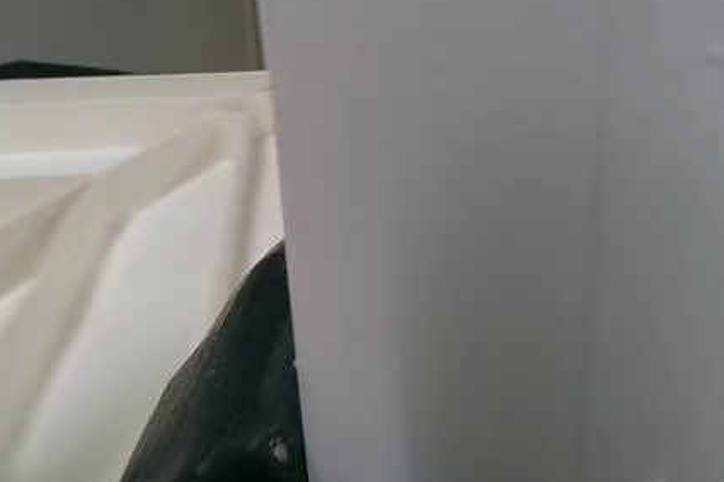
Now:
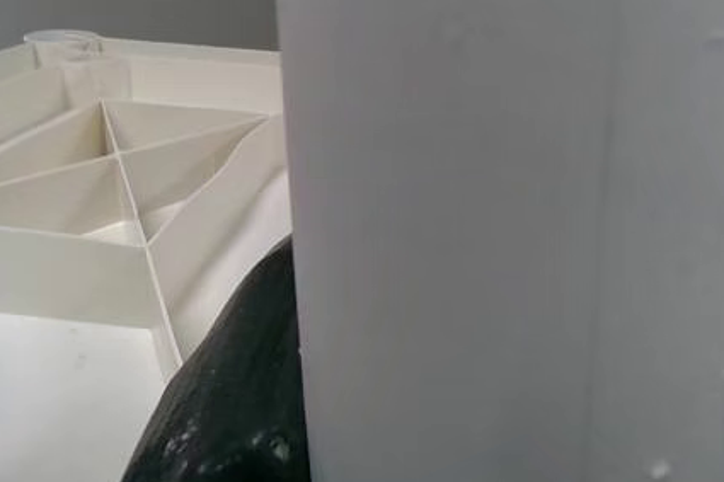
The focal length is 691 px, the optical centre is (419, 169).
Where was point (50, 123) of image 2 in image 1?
out of view
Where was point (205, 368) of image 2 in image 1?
on the gripper
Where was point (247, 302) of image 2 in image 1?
on the gripper
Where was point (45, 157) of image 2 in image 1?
out of view
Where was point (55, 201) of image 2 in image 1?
out of view
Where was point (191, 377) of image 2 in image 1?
on the gripper
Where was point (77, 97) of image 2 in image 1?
out of view
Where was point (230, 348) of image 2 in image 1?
on the gripper
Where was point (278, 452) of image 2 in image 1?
on the gripper
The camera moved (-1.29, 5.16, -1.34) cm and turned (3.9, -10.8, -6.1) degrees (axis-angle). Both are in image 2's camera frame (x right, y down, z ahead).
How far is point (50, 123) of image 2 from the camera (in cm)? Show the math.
Match in image 1: out of view, so can't triangulate
Depth ≈ 44.5 cm
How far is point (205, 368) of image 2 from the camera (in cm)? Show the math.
Match in image 1: it moves with the camera, so can't triangulate
Depth ≈ 6.3 cm
